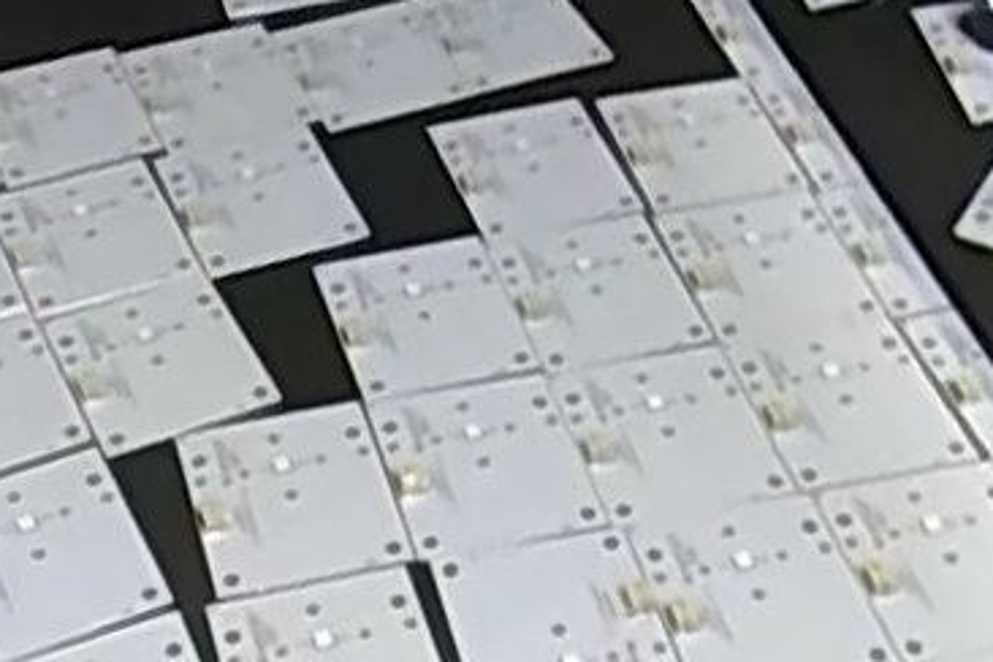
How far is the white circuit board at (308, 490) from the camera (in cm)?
39.0
